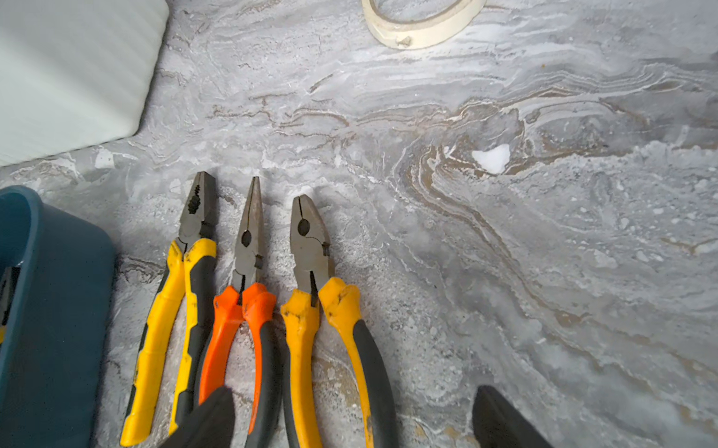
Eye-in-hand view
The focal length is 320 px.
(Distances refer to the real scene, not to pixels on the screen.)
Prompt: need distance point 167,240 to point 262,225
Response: I'd say 97 millimetres.

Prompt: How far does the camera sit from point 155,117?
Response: Close to 311 millimetres.

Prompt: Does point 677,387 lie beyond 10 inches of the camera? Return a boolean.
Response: false

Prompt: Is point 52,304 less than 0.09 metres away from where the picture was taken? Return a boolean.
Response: false

